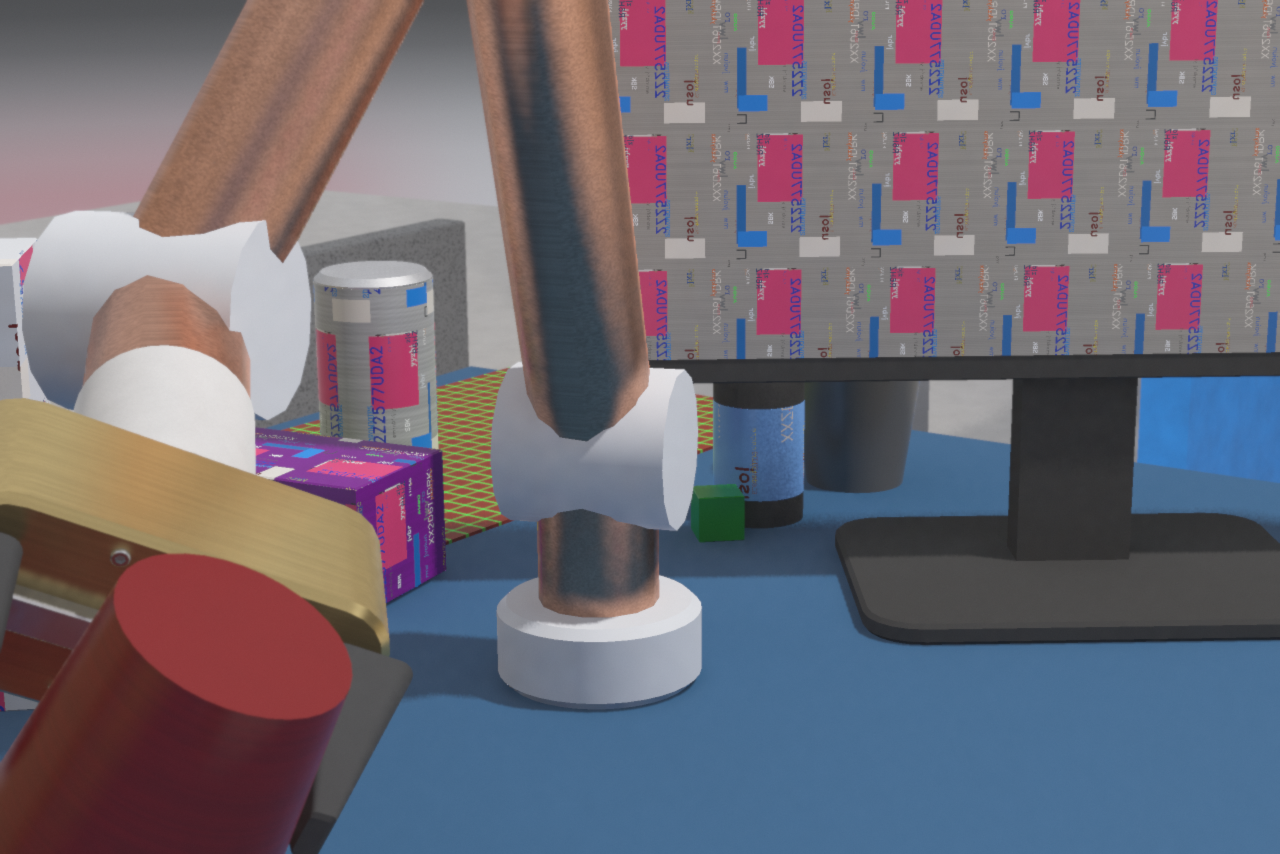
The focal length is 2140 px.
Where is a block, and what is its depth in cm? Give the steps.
Location: (718, 513)
Edges: (718, 485), (718, 541)
Size in pixels = 541 − 485 = 56 px
Physical size ≈ 2.9 cm
Depth = focal length × physical size / size in pixels = 2140 × 2.9 / 56 = 110.8 cm
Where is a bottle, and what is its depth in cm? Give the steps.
Location: (761, 448)
Edges: (713, 455), (803, 455)
Size in pixels = 803 − 713 = 90 px
Physical size ≈ 4.7 cm
Depth = focal length × physical size / size in pixels = 2140 × 4.7 / 90 = 111.8 cm
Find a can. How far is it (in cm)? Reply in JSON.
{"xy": [376, 352], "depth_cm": 117.1}
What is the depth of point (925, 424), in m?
3.487
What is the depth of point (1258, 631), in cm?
95.7
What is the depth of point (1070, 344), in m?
1.006
